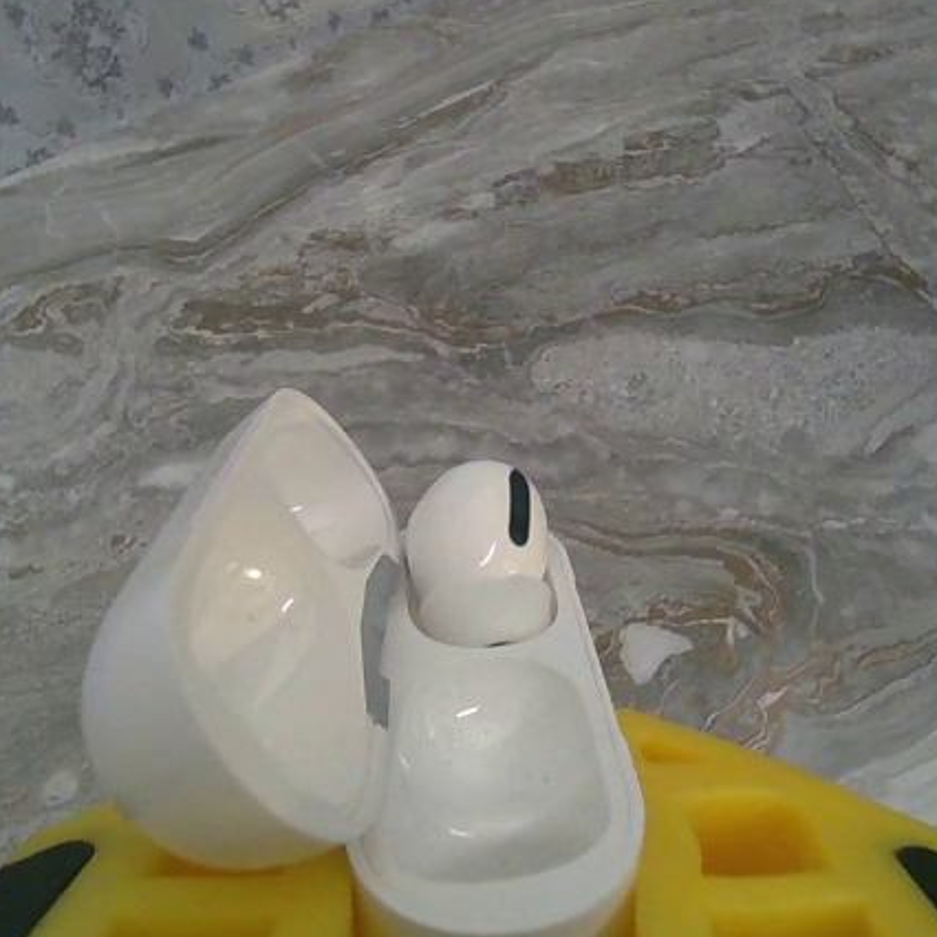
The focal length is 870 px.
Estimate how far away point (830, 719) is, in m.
0.245
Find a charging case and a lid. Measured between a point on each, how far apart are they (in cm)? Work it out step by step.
Charging case: at (494, 808), depth ≈ 6.2 cm
Lid: at (239, 655), depth ≈ 5.9 cm
Gap in the image plane ≈ 2.1 cm
Depth gap = 6.2 - 5.9 = 0.3 cm
Total distance = √(gap in the image plane² + depth gap²) = √(2.1² + 0.3²) = 2.1 cm
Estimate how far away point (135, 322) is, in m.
0.375
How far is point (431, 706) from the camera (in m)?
0.068
